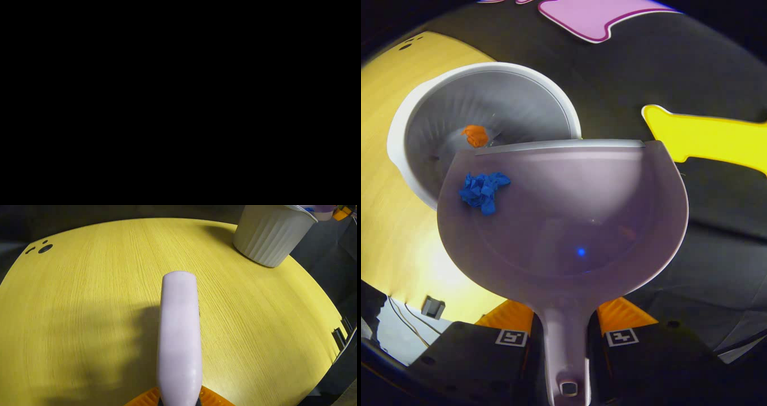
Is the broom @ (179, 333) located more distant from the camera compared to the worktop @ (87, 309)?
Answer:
No
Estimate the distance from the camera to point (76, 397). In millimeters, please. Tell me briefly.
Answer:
Point (76, 397) is at a depth of 126 mm.
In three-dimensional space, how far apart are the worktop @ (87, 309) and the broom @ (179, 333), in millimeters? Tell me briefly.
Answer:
From the worktop @ (87, 309) to the broom @ (179, 333) it is 170 mm.
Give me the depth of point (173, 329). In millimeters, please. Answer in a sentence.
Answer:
From where the picture was taken, point (173, 329) is about 116 mm away.
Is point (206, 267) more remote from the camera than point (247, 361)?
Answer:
Yes
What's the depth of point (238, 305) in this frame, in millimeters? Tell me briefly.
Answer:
Looking through the camera, point (238, 305) is about 259 mm away.
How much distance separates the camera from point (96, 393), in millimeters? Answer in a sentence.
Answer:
The distance from the camera to point (96, 393) comes out to 138 mm.
